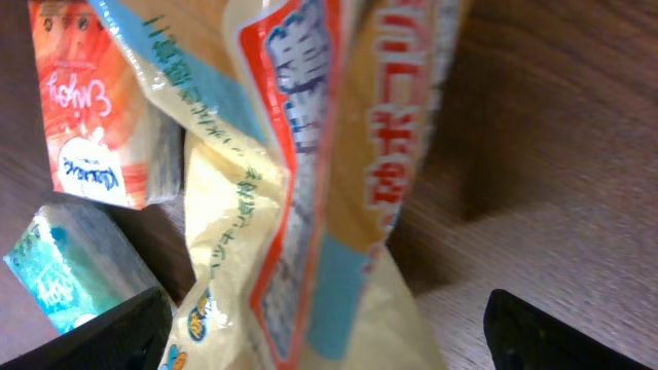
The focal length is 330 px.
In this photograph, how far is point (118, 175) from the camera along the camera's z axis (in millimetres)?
125

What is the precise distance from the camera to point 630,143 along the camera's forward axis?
0.326 feet

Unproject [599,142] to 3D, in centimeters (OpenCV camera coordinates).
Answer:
(8.4, -1.3, 10.2)

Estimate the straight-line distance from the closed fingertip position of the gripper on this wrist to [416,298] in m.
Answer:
0.051

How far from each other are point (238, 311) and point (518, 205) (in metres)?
0.098

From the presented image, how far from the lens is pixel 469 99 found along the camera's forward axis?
11.0cm

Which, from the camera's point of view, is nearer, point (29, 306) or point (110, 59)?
point (110, 59)

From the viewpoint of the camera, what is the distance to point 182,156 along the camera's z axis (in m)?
0.143

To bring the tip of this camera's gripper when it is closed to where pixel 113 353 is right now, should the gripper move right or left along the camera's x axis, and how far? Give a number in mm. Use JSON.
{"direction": "left", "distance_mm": 46}

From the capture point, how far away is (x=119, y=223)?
0.170 metres

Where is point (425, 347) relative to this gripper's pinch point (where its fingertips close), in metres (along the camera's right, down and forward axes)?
(0.029, 0.013, 0.002)

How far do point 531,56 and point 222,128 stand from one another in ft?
0.319

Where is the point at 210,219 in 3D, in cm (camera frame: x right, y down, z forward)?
(-4.4, 1.4, 12.6)

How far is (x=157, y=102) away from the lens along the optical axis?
10.0 cm

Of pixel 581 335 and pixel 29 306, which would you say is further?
pixel 29 306

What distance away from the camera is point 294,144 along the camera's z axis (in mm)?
91

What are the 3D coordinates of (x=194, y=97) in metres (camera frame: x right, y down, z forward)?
(-0.037, -0.025, 0.095)

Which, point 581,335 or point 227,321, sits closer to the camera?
point 581,335

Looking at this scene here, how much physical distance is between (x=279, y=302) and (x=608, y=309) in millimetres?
109

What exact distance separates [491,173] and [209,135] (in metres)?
0.094

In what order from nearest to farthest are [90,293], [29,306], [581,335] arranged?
[581,335]
[90,293]
[29,306]

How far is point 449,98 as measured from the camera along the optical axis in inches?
4.41

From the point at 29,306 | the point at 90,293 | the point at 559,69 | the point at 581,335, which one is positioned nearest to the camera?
the point at 581,335

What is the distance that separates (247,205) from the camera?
0.114 meters

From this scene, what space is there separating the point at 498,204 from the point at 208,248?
0.103 m

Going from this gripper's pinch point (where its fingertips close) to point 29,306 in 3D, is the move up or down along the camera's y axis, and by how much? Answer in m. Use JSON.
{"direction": "down", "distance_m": 0.043}
